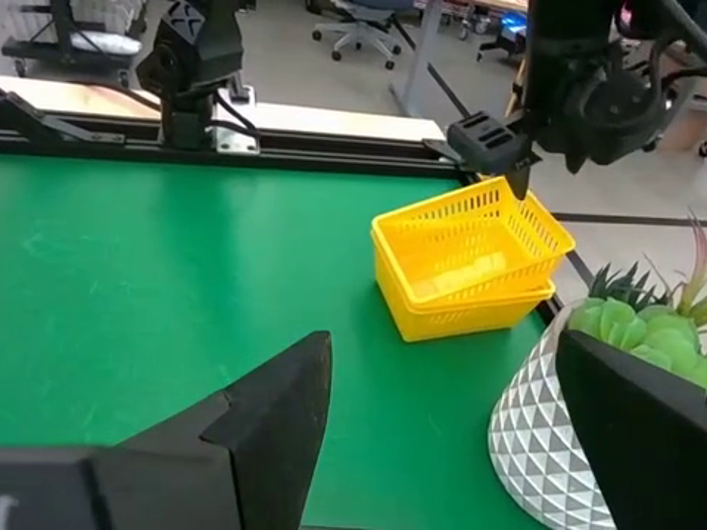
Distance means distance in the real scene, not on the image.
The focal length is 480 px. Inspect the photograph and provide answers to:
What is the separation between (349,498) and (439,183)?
463mm

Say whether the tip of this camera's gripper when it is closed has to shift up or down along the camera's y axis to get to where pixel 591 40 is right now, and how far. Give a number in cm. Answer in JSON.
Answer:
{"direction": "up", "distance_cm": 17.2}

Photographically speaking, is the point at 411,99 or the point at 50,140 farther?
the point at 411,99

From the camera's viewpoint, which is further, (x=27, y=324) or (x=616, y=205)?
(x=616, y=205)

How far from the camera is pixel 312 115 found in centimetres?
75.7

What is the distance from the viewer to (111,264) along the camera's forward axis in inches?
17.86

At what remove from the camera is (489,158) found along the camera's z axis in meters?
0.348

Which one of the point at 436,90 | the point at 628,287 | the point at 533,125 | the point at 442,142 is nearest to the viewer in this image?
the point at 628,287

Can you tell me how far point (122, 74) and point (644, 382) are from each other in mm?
3070

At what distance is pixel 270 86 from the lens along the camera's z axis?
310.3 cm

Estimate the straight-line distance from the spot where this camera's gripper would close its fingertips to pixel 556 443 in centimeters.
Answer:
22.8

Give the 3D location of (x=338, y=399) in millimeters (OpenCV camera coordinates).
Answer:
(-12, 109, 385)

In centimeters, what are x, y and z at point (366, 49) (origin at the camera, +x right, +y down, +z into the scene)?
(11.2, -181.8, 401.1)

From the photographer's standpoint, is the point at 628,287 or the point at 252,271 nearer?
the point at 628,287

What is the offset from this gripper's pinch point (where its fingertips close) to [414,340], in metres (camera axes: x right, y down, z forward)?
(0.038, 0.052, 0.337)

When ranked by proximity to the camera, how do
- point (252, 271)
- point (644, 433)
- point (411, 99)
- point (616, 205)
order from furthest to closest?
1. point (411, 99)
2. point (616, 205)
3. point (252, 271)
4. point (644, 433)

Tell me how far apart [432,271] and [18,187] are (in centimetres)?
42.9

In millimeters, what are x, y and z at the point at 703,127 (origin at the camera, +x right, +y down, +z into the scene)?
(2847, -1124, 3600)

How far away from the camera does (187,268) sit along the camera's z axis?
1.527 feet

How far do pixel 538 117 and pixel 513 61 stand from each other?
4.467m

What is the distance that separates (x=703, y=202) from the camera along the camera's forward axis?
9.696 feet

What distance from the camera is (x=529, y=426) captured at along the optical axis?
30.8cm

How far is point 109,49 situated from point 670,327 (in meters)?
2.994

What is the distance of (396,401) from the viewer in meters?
0.393

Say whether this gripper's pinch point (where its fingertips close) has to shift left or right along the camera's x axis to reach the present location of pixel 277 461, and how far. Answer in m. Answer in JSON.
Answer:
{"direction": "left", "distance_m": 0.032}

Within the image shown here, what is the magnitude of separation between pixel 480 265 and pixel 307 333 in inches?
7.99

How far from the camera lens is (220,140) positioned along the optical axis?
2.005 ft
